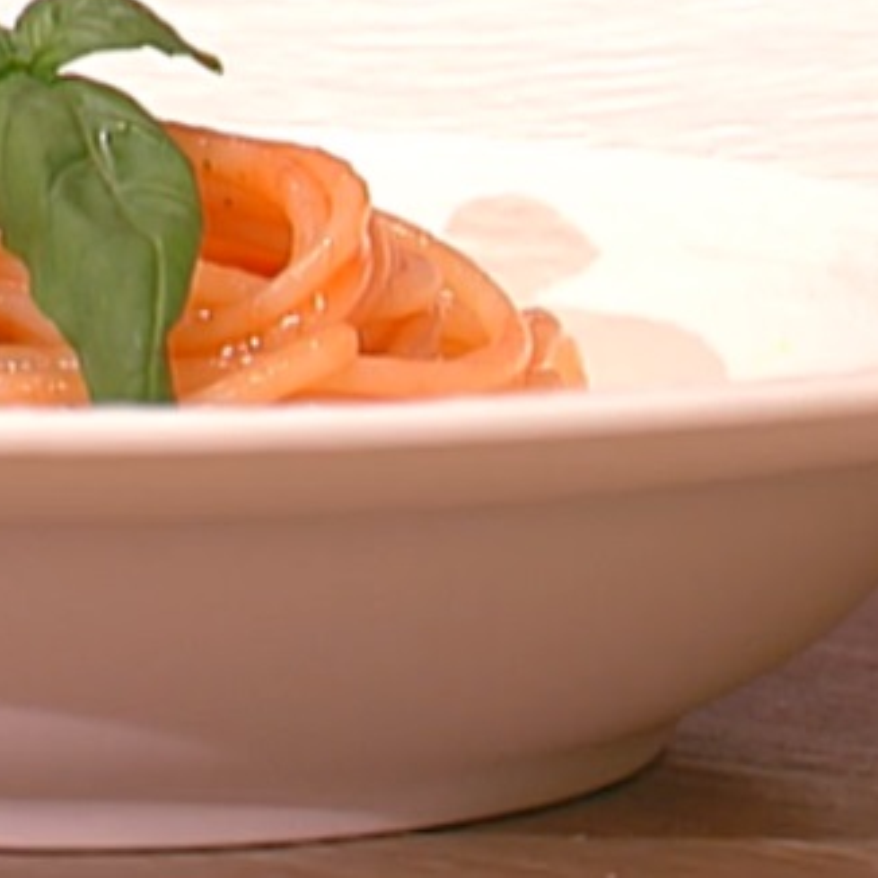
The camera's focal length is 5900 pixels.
### Determine whether the spot at [628, 192] or the basil leaf @ [90, 222] is closer to the camera. Answer in a sentence.
Of the spot at [628, 192] and the basil leaf @ [90, 222], the one in front from the camera's view is the basil leaf @ [90, 222].

### Work out how far the basil leaf @ [90, 222] is from the basil sprig @ [9, 160]. I need it in mm. Roughly is fine. Answer in a sentence.
distance from the basil leaf @ [90, 222] to the basil sprig @ [9, 160] is roughly 15 mm

### Is the separation between the spot at [682, 302] and the camera under 340 mm?
No.

### The spot at [725, 12] or the bowl base: which one is farther away from the camera? Answer in a sentence.
Of the spot at [725, 12] and the bowl base, the one sitting further away is the spot at [725, 12].

### Depth to the basil sprig, please. I need it in mm. Roughly is fine. Answer in a sentence.
By my estimate, the basil sprig is 600 mm from the camera.

